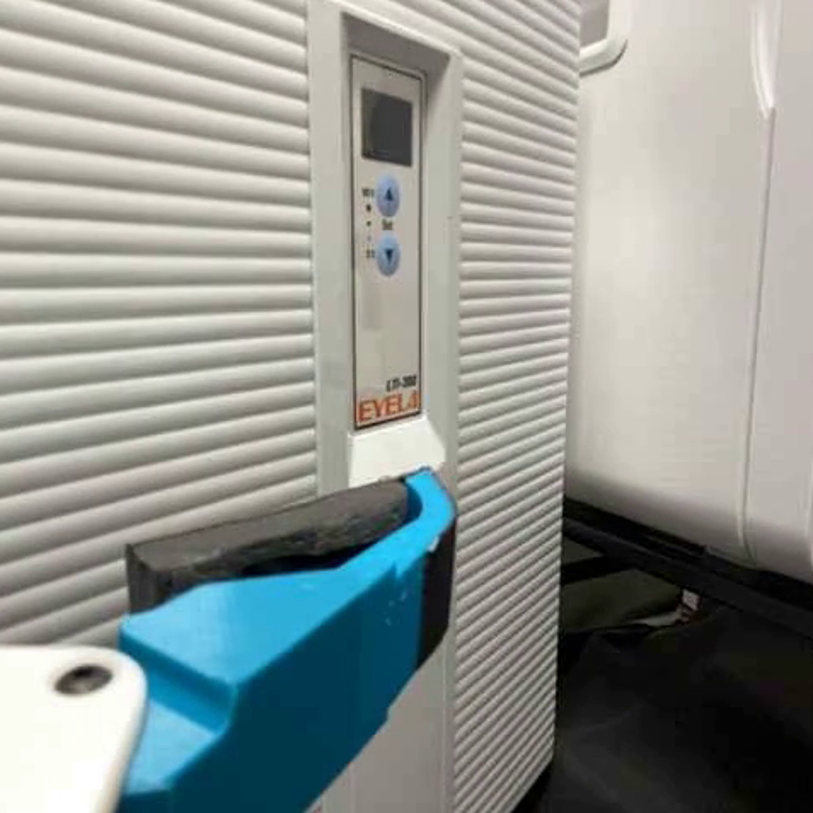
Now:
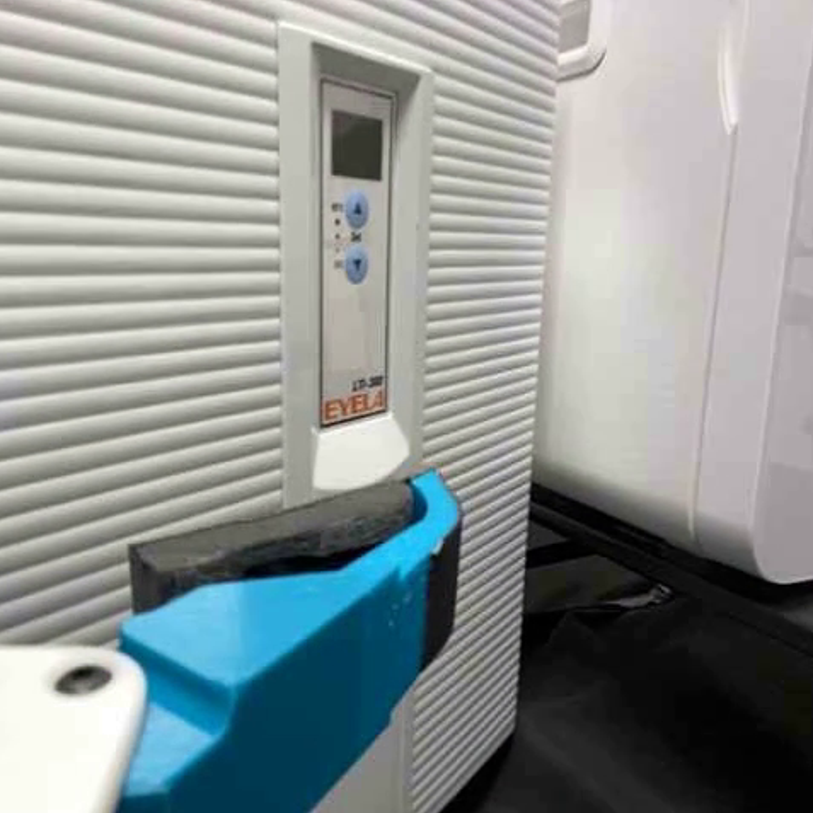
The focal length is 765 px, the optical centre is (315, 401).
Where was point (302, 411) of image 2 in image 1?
[335, 411]
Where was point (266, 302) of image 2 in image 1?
[297, 291]
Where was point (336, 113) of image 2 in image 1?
[366, 91]
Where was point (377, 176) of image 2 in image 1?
[407, 161]
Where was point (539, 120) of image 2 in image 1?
[564, 111]
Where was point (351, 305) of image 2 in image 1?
[384, 298]
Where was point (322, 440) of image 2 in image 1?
[357, 443]
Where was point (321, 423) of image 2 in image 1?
[355, 425]
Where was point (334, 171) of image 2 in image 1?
[364, 153]
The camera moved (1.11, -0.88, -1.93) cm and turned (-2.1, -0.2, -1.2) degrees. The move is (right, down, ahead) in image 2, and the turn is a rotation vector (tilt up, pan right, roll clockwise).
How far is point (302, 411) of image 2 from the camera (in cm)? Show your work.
Same point in image 1: (335, 411)
Lens distortion: small
Corrected for the turn = (335, 411) rotated by (2.1, 0.2, 1.2) degrees = (338, 383)
Shift in x = 338 - 302 = 36 px
Pixels from centre = 338 - 315 = 23 px
Depth = (focal length × move right - pixels from centre × move ahead) / shift = (765 × 1.11 - 23 × (-1.93)) / 36 = (849.15 - (-44.39)) / 36 = 893.54 / 36 = 24.8 cm
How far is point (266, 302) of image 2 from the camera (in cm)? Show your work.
Same point in image 1: (297, 291)
Lens distortion: small
Corrected for the turn = (297, 291) rotated by (2.1, 0.2, 1.2) degrees = (302, 262)
Shift in y = 262 - 302 = -40 px
Pixels from centre = 262 - 401 = -139 px
Depth = (focal length × move down - pixels from centre × move ahead) / shift = (765 × (-0.88) - (-139) × (-1.93)) / (-40) = (-673.2 - 268.27) / (-40) = -941.47 / (-40) = 23.5 cm
